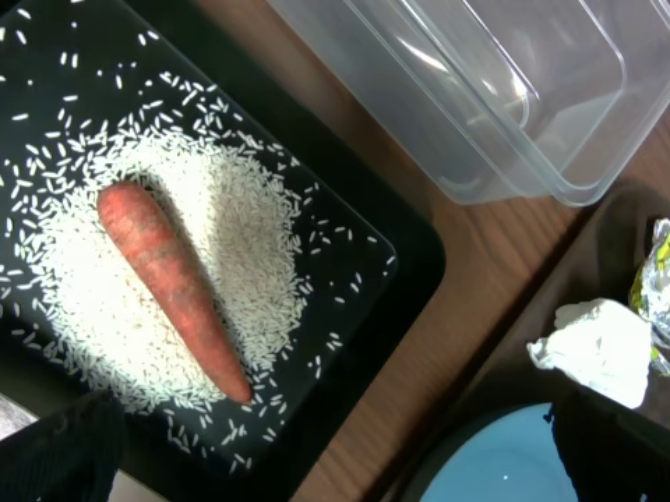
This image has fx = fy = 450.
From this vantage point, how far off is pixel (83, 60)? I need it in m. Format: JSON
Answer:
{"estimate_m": 0.234}
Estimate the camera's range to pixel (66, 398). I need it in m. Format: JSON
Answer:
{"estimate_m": 0.220}
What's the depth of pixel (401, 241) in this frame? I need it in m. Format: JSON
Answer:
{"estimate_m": 0.277}
